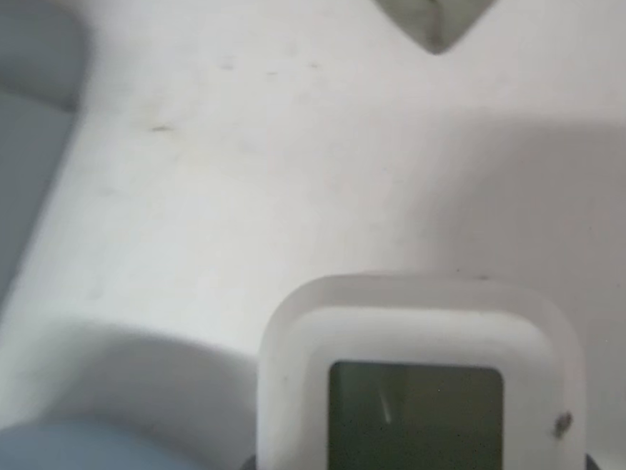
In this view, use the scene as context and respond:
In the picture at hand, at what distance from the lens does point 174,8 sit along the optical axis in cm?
16.5

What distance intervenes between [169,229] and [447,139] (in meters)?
0.09

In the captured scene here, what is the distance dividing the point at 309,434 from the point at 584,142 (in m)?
0.12

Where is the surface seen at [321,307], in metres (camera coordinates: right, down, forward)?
(0.002, 0.010, 0.075)

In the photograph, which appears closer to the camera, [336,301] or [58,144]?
[336,301]

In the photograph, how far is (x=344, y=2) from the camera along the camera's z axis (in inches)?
6.01

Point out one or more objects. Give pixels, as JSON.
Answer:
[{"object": "white digital alarm clock", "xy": [415, 326]}]

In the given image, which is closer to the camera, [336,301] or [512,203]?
[336,301]

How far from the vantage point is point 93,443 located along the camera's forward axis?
0.503 feet

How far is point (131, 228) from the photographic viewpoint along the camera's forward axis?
0.17m

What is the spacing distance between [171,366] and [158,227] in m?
0.04

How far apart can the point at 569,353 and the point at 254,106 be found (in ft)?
0.39

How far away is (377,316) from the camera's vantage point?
73 millimetres

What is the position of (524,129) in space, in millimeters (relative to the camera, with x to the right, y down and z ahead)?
(66, -30, 140)

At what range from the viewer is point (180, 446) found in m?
0.16

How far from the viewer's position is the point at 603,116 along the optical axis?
0.14 m

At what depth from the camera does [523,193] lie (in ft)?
0.46
